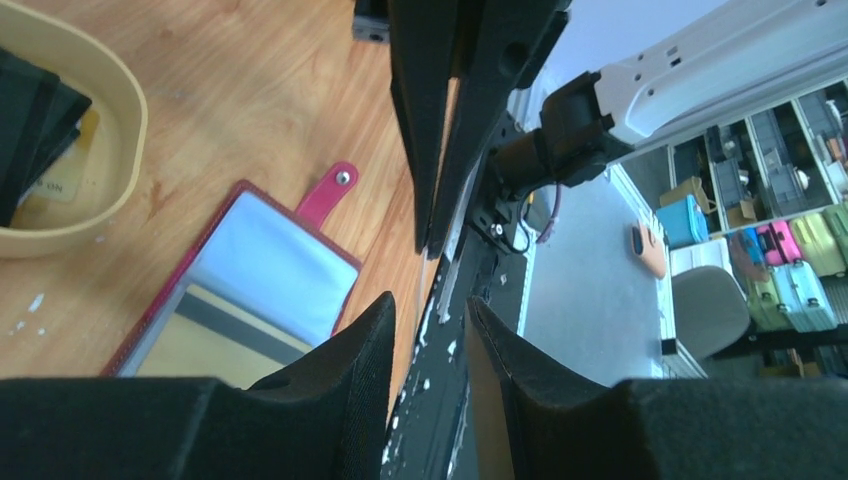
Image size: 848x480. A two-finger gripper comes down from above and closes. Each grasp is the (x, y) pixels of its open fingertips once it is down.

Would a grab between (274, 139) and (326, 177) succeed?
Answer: No

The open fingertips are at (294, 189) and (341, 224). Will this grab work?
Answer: No

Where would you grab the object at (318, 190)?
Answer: [[304, 173], [349, 208]]

